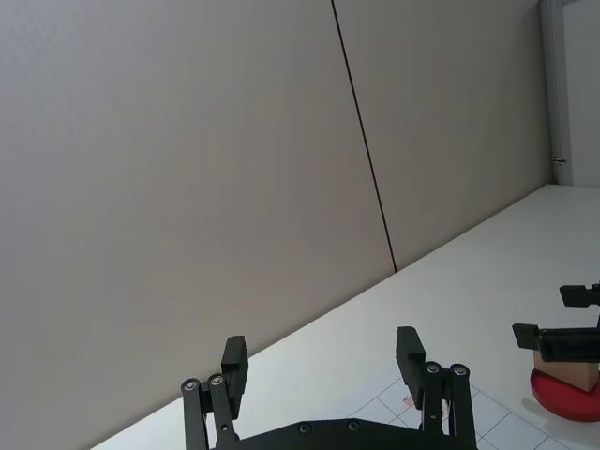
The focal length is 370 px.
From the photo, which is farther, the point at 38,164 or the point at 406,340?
the point at 38,164

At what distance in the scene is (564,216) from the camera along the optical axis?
0.653m

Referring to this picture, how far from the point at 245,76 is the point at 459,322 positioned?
0.405m

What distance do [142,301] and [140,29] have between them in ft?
0.990

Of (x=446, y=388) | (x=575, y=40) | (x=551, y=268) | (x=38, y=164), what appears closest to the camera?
(x=446, y=388)

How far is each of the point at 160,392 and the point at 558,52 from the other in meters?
0.881

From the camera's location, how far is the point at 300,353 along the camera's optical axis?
0.474m

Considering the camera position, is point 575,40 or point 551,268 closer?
point 551,268

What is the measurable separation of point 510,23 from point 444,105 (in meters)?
0.225

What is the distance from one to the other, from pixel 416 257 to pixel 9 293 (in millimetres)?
562

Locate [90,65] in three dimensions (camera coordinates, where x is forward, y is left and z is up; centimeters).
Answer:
(37.5, 21.6, 15.8)

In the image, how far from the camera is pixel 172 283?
443mm

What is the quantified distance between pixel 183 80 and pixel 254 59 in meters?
0.094

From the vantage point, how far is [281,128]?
0.486 meters

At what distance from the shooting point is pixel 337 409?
37.5 centimetres

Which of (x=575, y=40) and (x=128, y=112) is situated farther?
(x=575, y=40)

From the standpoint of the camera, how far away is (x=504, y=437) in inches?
11.90

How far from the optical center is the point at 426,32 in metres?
0.581

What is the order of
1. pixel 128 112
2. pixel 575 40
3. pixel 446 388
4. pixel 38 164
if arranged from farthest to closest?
1. pixel 575 40
2. pixel 128 112
3. pixel 38 164
4. pixel 446 388

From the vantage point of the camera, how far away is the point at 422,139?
0.608 m

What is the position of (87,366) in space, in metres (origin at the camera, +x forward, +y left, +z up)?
(0.408, 0.239, -0.164)

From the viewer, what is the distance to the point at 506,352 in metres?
0.392

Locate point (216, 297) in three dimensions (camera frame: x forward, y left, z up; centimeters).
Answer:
(47.2, 10.9, -10.0)
